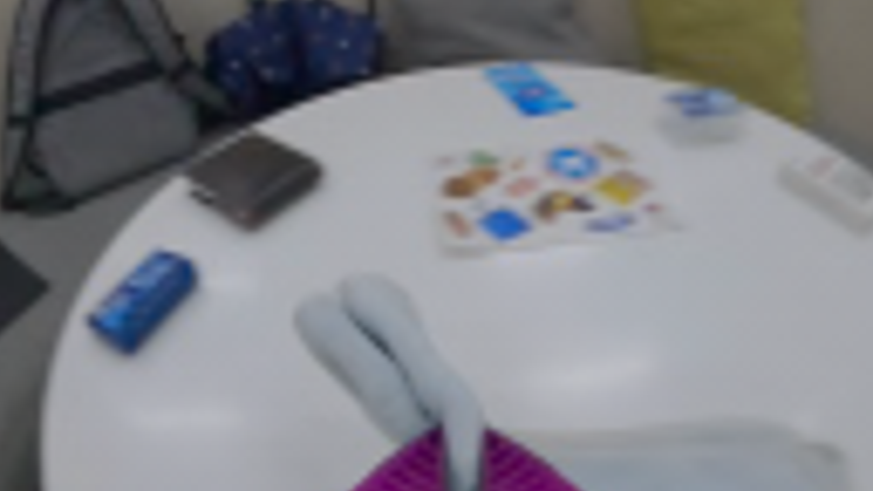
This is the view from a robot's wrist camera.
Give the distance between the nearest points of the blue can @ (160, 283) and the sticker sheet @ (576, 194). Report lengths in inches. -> 8.0
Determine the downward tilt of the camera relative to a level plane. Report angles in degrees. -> 41
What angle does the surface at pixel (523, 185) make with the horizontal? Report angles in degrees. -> 1
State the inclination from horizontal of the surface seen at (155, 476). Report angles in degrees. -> 0
